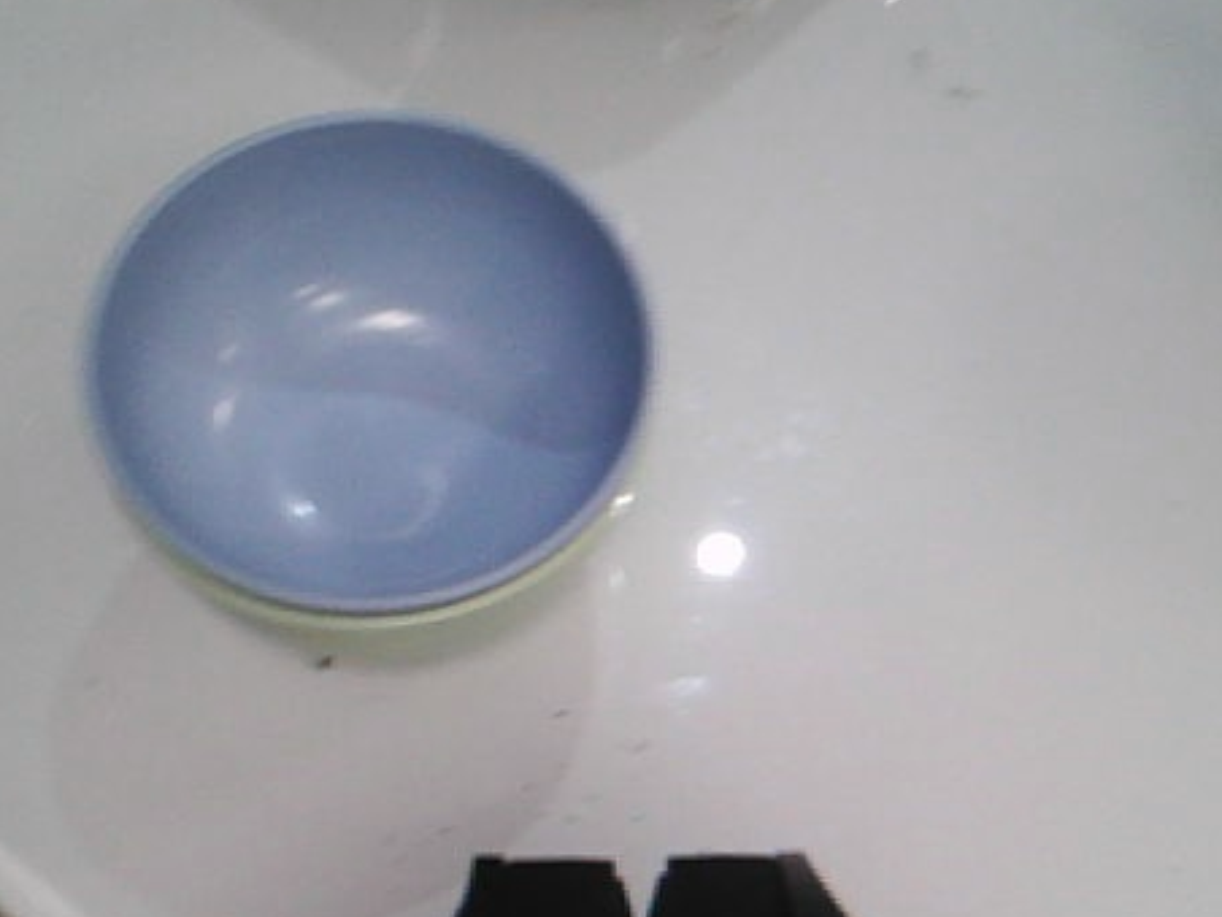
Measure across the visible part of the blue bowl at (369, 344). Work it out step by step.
True span ≈ 13.3 cm
Edges: (90, 367), (647, 367)
Apparent span = 647 − 90 = 557 px
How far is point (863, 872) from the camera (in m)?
0.338
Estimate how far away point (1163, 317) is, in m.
0.441
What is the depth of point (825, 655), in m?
0.370
